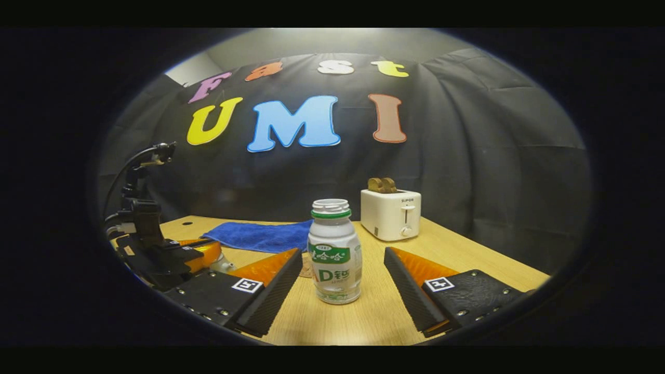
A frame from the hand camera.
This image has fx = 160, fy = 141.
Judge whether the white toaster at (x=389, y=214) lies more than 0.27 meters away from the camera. Yes
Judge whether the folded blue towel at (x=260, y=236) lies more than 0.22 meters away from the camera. Yes
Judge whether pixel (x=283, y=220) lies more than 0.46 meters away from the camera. Yes
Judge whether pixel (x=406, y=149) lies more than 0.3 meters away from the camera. Yes
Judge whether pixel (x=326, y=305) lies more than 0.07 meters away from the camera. Yes
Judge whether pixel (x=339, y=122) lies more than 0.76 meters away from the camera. No
